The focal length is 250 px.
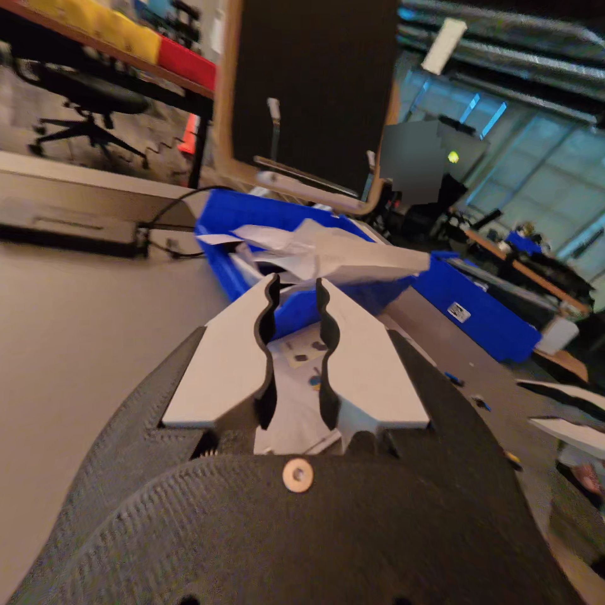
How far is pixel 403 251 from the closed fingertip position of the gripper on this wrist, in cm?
25.6

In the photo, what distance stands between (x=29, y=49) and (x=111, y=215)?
4.547 ft

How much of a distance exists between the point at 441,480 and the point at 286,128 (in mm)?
421

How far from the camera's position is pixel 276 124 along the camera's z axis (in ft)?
1.145

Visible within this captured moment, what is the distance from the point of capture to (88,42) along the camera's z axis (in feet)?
3.228

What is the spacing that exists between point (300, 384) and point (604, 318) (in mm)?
1914

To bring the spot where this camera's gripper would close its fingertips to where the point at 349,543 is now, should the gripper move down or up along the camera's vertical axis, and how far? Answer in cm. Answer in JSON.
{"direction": "down", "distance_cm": 5.4}

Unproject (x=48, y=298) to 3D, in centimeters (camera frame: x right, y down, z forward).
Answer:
(-24.2, -0.4, 24.2)

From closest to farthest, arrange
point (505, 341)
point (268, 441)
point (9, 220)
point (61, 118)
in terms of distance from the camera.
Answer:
point (268, 441)
point (9, 220)
point (505, 341)
point (61, 118)

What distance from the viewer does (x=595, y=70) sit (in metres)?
3.164

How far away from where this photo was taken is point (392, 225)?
2.685 metres

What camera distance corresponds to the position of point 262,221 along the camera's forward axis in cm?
41.6

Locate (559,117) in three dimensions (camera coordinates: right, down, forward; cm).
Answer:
(486.2, -351.3, 480.8)

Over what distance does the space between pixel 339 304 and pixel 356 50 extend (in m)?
0.489

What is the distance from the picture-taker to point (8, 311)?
219 millimetres

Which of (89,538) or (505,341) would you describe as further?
(505,341)

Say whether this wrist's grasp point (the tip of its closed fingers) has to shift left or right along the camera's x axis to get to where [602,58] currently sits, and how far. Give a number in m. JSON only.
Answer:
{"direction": "right", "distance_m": 3.608}

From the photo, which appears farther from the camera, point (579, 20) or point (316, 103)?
point (579, 20)

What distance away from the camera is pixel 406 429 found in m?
0.063

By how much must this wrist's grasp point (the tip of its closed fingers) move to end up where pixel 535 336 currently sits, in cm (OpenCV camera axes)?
(46.5, 8.2, 35.5)

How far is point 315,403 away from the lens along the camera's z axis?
0.271 metres

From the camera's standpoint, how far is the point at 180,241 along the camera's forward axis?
0.396 meters

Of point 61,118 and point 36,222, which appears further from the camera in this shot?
point 61,118

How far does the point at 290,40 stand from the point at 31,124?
261.4 centimetres

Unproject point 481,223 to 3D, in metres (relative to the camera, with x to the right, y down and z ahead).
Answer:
(2.645, -1.165, 3.761)

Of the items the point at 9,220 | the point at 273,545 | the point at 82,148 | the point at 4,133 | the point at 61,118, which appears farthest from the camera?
the point at 61,118

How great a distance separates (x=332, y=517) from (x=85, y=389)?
239 mm
